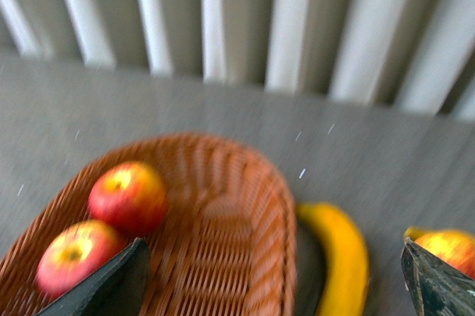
> Should someone behind the camera, looking the same way, grab the banana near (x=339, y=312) with their right or left hand if they want to reach across their body?
Left
> Is the list [the banana, the apple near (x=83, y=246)] already sorted by image x from largest to smallest, with x growing rightward?
Yes
